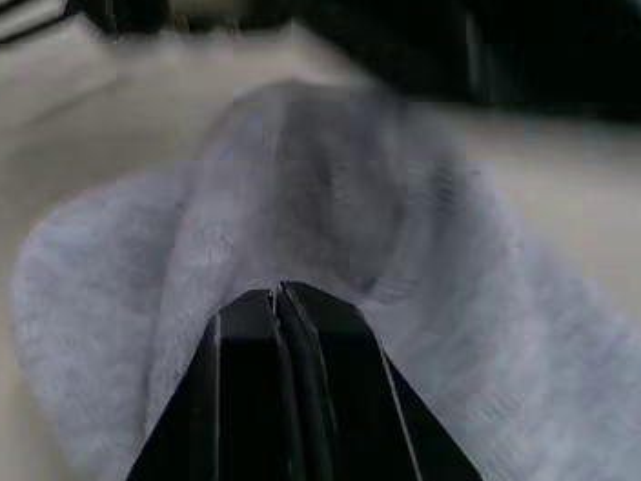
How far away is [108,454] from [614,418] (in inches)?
2.70

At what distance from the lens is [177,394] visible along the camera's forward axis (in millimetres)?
69

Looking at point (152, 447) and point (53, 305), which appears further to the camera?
point (53, 305)

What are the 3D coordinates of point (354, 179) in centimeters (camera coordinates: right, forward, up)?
(0.5, 11.7, 1.0)

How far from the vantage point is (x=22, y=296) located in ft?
0.35

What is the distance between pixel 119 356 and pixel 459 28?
0.06 metres

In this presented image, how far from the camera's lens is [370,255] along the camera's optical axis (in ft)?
0.37

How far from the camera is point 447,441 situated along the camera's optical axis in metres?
0.07

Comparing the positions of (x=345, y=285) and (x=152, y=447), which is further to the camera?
(x=345, y=285)

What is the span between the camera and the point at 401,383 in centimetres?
7.4

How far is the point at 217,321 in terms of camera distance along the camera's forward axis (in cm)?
7.8

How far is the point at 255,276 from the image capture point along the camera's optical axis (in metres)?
0.10

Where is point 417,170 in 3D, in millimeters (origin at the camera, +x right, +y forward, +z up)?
(15, 119, 11)

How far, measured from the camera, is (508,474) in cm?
8.9

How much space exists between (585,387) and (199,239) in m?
0.06

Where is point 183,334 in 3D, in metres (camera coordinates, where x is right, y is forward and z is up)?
(-0.019, 0.095, -0.013)

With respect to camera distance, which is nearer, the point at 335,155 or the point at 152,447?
the point at 152,447

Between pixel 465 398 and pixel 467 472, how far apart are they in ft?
0.09

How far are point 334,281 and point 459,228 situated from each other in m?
0.02

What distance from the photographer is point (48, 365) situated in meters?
0.10

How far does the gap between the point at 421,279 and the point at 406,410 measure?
0.04 meters
